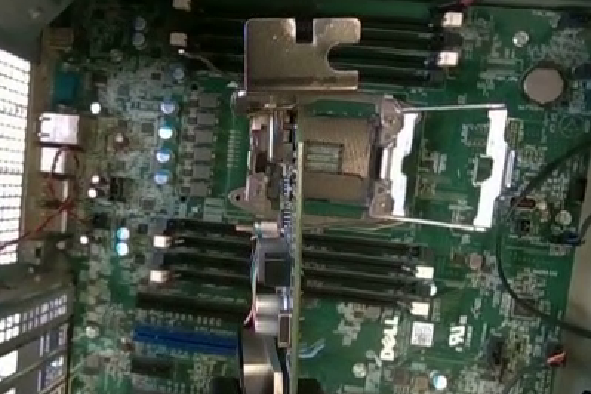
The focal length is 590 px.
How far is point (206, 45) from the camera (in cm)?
33.7
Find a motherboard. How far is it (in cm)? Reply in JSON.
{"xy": [415, 338], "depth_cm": 33.3}
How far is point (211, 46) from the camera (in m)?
0.337
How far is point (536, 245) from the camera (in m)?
0.318
